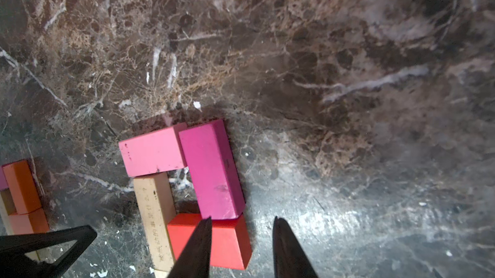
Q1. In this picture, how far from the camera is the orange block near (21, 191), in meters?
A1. 0.256 meters

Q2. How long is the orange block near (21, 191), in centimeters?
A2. 6.2 centimeters

